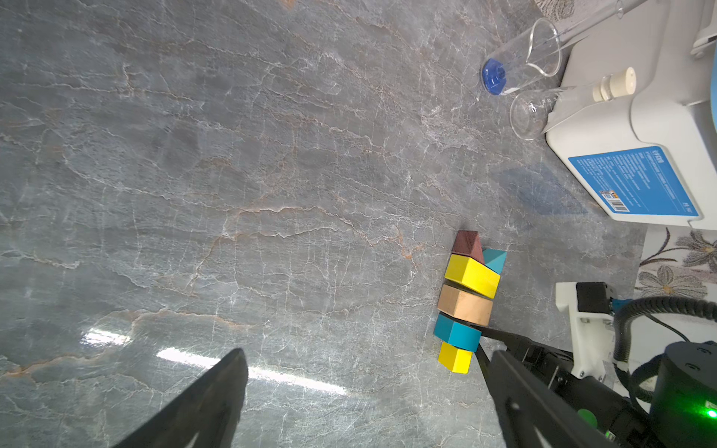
From where this photo was taken, how far away is the white box at pixel (660, 128)? (Unit: meters) Return JSON. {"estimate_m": 0.287}
Roughly how far is the spot at (444, 84) from the small barcode at pixel (612, 196) in the actual scene? (Unit: meters) Return JSON. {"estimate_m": 0.370}
Need the closer of the spot at (473, 278) and the small barcode at pixel (612, 196) to the camera. Return JSON. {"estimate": "spot at (473, 278)"}
